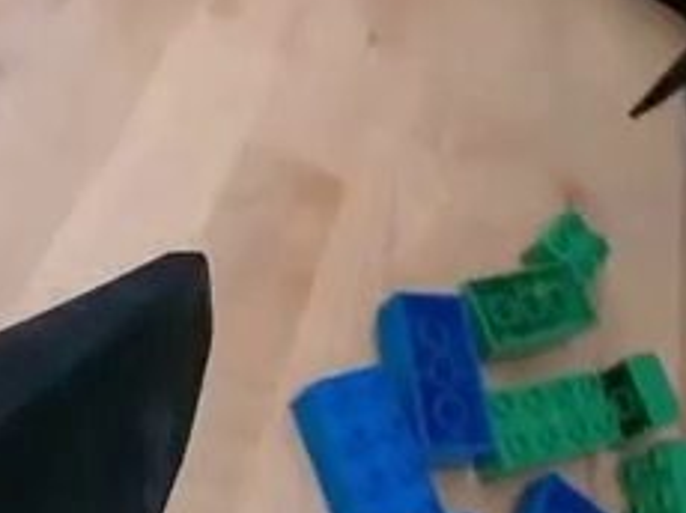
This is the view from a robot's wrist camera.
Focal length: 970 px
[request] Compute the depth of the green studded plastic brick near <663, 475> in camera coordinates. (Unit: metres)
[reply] 0.396 m
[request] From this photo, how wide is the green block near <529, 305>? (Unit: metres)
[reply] 0.035 m
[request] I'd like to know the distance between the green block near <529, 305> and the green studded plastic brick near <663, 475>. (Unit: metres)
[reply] 0.088 m
